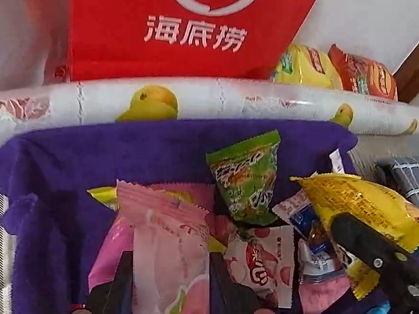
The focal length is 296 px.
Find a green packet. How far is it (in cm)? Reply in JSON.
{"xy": [244, 184], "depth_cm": 22.6}
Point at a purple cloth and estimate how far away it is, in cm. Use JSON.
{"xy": [61, 189], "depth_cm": 21.9}
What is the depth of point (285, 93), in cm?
28.0
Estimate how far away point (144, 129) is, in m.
0.242
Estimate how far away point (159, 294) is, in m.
0.104
